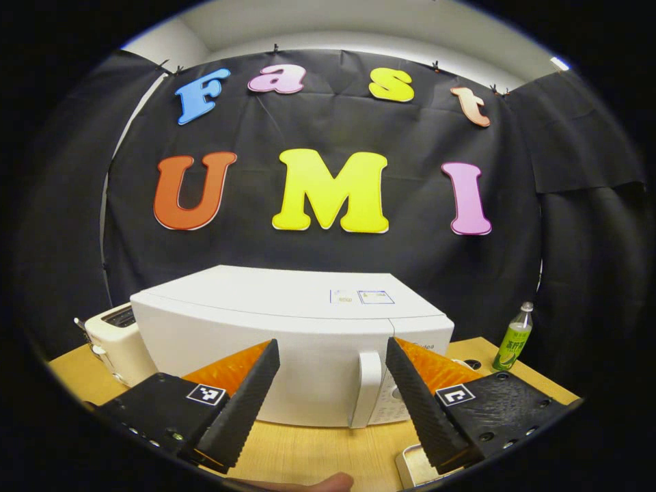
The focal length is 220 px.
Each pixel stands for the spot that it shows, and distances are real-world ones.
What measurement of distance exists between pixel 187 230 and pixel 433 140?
2.899 ft

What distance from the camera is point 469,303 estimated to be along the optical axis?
0.603 meters

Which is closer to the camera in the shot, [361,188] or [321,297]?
[321,297]

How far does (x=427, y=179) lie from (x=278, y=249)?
0.526 m

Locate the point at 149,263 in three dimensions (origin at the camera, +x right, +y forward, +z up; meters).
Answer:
(-0.610, 0.559, -0.062)

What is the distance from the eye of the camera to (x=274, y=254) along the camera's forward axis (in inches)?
24.68

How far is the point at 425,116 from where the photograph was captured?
0.626 meters

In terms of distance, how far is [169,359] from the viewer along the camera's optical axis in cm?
18.3

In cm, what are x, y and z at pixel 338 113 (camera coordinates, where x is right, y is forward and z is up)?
(3.0, 62.2, 51.4)

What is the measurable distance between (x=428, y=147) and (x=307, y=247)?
1.833 ft

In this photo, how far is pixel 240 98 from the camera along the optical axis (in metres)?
0.588

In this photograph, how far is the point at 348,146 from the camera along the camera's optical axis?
2.084 ft

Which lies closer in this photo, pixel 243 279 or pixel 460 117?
pixel 243 279

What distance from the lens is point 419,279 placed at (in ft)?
1.998

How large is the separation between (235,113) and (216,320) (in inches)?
30.60

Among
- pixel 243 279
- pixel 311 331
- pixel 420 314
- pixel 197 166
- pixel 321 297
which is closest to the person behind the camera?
pixel 311 331

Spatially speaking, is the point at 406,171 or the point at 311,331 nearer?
the point at 311,331

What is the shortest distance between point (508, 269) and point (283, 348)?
80.5 cm

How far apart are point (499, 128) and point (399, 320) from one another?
94.9cm

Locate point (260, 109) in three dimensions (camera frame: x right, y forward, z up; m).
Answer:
(-0.241, 0.601, 0.541)

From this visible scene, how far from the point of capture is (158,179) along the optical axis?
555mm

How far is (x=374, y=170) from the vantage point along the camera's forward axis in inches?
25.11

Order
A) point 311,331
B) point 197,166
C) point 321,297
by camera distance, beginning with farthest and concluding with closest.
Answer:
point 197,166, point 321,297, point 311,331
